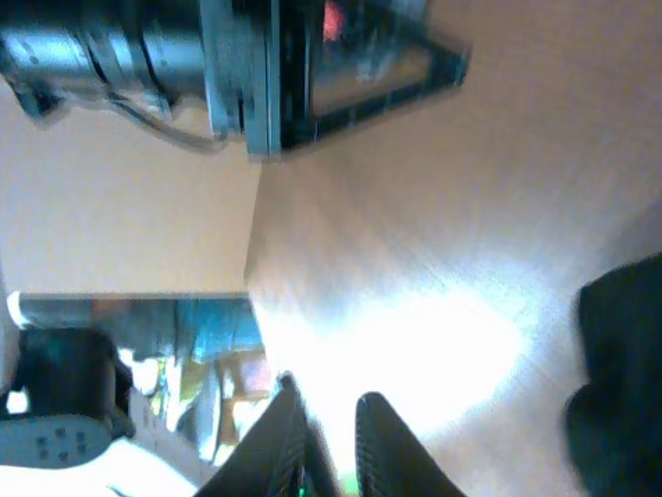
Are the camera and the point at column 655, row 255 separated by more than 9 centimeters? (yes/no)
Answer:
yes
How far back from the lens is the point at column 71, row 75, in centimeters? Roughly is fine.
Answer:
Roughly 20 centimeters.
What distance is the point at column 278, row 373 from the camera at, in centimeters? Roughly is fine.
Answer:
Close to 75 centimeters.
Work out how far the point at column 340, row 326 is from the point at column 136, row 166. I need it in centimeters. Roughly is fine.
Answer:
Roughly 54 centimeters in a straight line.
